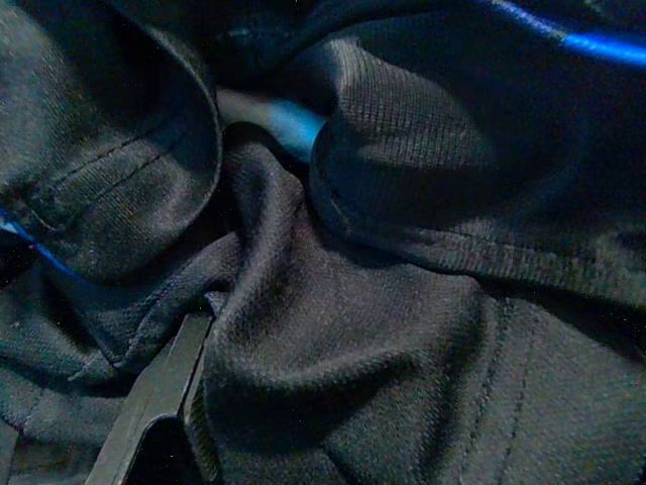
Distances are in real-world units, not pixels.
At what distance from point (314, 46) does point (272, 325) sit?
5.9 centimetres

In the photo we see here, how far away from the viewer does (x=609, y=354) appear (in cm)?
6.7

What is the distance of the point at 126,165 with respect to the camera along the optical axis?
73mm

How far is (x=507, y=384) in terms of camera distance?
65 millimetres

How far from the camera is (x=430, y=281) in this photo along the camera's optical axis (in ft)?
0.236

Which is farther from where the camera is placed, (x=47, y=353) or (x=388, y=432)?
(x=47, y=353)

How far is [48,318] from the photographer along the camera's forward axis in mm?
87

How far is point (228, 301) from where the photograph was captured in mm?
68

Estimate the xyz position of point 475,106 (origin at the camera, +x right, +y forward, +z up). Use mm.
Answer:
(27, 72, 23)

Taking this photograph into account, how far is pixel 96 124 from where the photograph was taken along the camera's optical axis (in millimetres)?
72

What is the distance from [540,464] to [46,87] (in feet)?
0.325

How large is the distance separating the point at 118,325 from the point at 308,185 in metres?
0.048

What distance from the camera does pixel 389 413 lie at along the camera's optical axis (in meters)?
0.062

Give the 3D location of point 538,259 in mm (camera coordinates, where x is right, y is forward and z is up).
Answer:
(37, 69, -4)

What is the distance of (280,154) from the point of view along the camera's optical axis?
0.276 feet

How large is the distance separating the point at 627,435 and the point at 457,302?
31mm

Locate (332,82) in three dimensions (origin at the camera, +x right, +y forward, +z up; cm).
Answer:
(0.2, 7.3, 2.8)

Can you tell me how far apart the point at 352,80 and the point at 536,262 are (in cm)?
4.4

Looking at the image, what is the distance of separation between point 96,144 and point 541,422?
8.8 cm
